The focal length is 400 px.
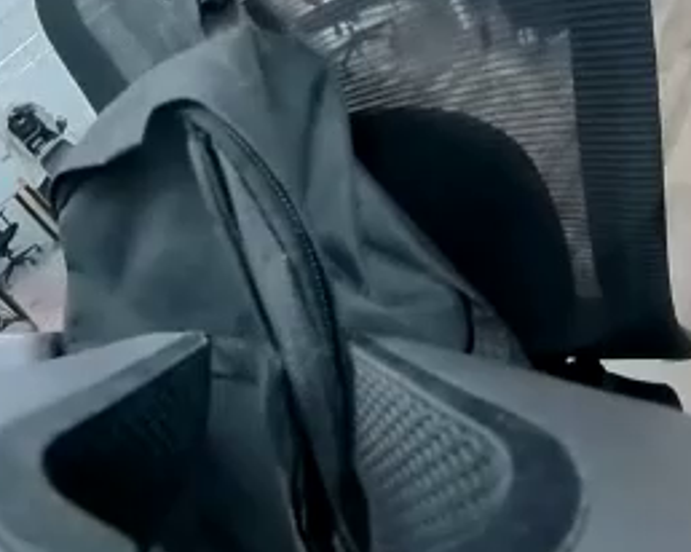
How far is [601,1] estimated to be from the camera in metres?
0.138

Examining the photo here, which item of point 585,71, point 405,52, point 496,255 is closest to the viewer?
point 585,71

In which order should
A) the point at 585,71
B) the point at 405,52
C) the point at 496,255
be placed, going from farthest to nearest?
the point at 496,255 > the point at 405,52 > the point at 585,71

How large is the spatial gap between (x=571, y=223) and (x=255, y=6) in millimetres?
235

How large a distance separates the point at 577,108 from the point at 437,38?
0.080 meters

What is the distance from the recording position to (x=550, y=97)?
18.5 centimetres

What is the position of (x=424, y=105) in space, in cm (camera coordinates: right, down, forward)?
(4.7, -9.3, 21.5)

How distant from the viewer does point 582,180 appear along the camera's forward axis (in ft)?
0.672

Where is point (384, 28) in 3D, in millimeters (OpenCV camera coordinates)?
(25, -133, 194)

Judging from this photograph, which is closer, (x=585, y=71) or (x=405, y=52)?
(x=585, y=71)

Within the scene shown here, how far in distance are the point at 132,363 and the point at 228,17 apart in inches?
9.12

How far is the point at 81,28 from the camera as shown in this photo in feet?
0.936

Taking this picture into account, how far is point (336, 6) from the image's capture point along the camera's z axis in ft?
0.640

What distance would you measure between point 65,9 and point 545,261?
1.534 ft

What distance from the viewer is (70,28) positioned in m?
0.291

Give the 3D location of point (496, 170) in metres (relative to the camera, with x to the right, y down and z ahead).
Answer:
(0.086, -0.056, 0.220)

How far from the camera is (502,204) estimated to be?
234mm

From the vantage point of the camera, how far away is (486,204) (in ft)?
0.779

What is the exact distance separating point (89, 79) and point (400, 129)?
0.324m

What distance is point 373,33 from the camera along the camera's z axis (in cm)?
19.8

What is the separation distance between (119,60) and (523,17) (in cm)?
33.1

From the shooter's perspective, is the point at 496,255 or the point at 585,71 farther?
the point at 496,255
